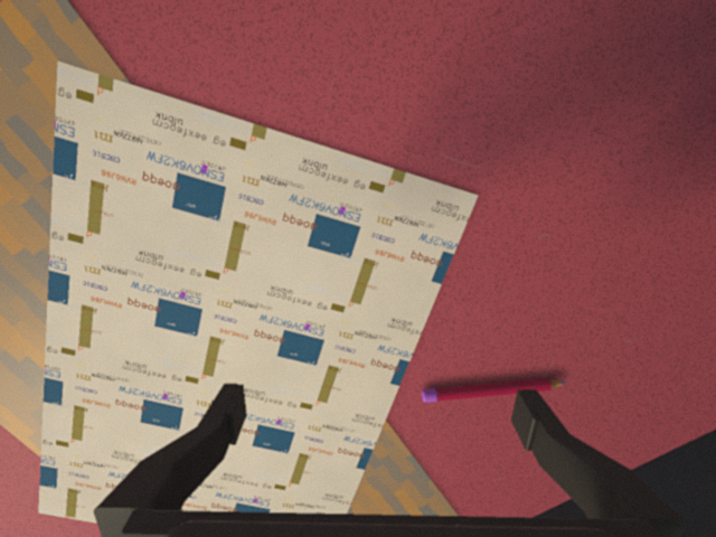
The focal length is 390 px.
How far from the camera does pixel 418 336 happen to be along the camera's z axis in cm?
23.2

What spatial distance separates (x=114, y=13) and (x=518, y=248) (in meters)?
0.227

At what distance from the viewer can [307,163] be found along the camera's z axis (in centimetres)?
19.6

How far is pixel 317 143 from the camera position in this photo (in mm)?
194

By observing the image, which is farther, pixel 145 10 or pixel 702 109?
pixel 702 109

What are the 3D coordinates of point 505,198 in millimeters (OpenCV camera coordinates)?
(78, -37, 206)

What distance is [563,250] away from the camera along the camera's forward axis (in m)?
0.217

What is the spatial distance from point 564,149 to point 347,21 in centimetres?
12.4

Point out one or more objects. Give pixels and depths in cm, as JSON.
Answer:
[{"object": "pen", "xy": [488, 389], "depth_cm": 24.0}]

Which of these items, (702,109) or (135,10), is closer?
(135,10)

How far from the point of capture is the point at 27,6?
16.9cm

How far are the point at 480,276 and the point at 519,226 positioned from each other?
0.035 metres

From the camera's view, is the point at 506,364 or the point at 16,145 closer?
the point at 16,145

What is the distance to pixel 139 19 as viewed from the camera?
17.3 cm

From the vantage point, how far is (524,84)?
187 mm

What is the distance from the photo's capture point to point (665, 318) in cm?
23.4

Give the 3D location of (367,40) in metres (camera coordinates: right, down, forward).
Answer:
(0.004, -0.105, 0.179)

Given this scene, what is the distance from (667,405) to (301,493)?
10.06 inches
